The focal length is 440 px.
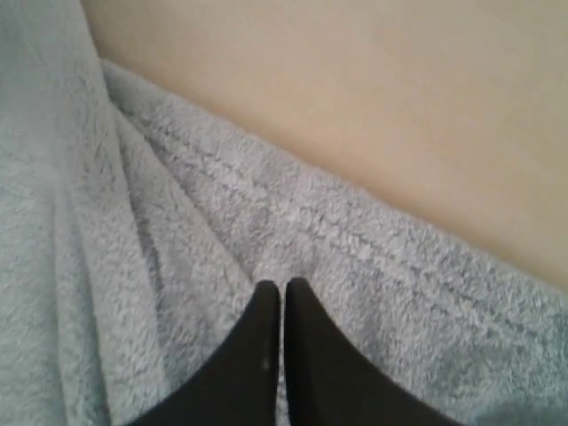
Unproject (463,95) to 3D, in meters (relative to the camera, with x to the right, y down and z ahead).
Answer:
(0.071, -0.039, 0.173)

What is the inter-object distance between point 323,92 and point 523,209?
0.089 metres

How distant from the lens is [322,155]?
0.180 m

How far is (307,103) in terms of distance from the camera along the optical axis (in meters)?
0.188

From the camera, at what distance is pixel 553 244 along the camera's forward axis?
0.151 m

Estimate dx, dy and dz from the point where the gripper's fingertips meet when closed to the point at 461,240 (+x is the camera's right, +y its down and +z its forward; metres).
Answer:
(0.065, -0.015, 0.039)

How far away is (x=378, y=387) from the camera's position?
7.0 cm

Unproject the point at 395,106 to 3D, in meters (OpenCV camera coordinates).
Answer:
(0.046, -0.036, 0.179)

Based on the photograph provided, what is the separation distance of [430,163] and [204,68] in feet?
0.365

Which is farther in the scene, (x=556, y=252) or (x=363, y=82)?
(x=363, y=82)

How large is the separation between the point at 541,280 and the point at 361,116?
0.088 meters

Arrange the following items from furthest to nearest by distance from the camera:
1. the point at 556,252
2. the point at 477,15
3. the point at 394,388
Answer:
the point at 477,15
the point at 556,252
the point at 394,388

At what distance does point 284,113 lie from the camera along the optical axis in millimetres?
189

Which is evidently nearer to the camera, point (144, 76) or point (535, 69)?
point (535, 69)

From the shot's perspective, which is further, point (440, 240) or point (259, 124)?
point (259, 124)

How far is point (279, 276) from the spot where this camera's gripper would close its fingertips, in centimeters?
4.9

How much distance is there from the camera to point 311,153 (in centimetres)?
18.1

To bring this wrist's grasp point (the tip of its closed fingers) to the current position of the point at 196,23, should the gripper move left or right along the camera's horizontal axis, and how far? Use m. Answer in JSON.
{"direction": "left", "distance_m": 0.041}

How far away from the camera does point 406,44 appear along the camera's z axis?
0.609ft

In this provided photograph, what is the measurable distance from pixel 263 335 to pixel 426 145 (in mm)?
113

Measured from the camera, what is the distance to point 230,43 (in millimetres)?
207

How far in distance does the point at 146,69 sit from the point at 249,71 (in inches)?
2.11

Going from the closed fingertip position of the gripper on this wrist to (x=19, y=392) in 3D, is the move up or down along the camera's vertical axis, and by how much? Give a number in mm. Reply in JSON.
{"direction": "down", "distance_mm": 46}

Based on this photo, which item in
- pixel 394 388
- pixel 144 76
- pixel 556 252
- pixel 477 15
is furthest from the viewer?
pixel 144 76

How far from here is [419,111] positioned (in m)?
0.176

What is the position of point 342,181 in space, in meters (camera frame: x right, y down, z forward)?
(0.024, -0.005, 0.175)
